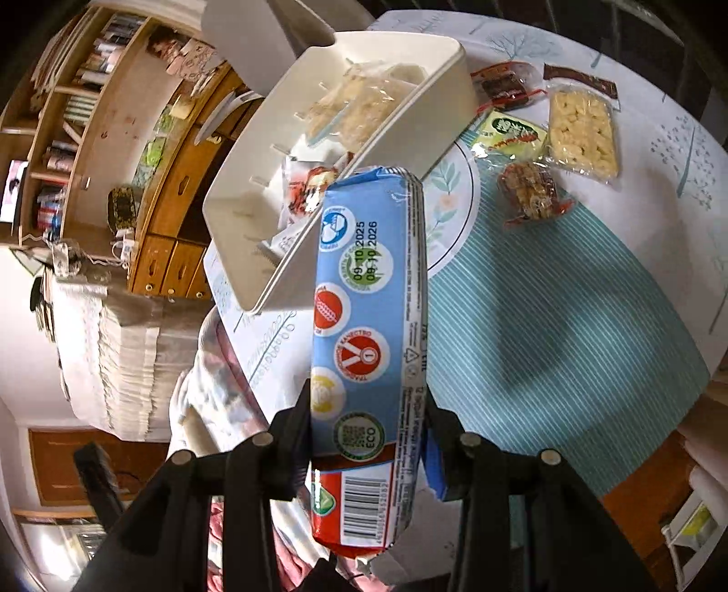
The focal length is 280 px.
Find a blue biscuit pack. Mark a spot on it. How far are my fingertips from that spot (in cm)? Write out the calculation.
Where the fingertips would meet: pixel (367, 390), depth ≈ 12.9 cm
Blue biscuit pack: pixel (370, 303), depth ≈ 9.0 cm
Ahead = object depth - fingertip depth = 9.0 - 12.9 = -3.9 cm
Right of the fingertips ≈ 0.0 cm
Down from the fingertips ≈ -4.0 cm
Distance = √(ahead² + right² + down²) = √((-3.9)² + 0.0² + (-4.0)²) = 5.6 cm
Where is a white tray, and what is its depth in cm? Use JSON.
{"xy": [241, 208], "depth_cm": 37.2}
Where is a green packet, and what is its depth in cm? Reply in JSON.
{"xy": [506, 134], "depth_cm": 17.7}
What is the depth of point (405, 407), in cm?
8.6
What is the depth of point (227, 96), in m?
0.65
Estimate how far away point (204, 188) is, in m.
1.01
